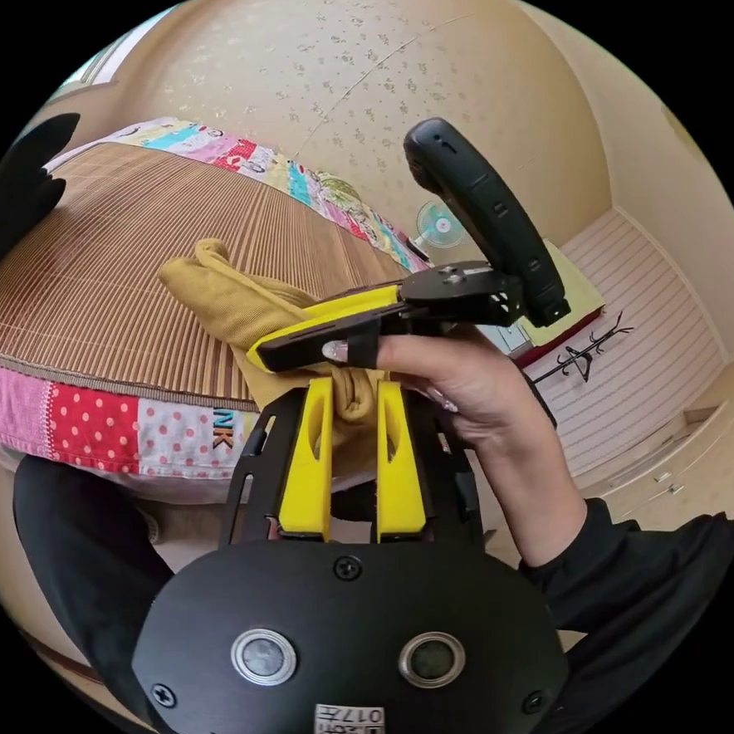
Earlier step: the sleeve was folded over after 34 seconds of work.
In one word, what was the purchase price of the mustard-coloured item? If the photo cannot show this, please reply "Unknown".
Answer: Unknown
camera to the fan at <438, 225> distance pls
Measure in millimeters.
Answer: 1465
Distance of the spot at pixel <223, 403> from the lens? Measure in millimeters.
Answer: 233
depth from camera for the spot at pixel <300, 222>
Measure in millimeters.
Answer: 656
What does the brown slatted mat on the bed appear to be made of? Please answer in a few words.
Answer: Bamboo or similar wood strips
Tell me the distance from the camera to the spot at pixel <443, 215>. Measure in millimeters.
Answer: 1413
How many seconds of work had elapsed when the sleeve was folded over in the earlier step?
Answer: The sleeve was folded over after 34 seconds of work.
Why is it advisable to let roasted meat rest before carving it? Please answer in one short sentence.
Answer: Resting helps the meat retain its juices when it is carved.
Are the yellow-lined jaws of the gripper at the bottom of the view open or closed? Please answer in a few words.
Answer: Partly open
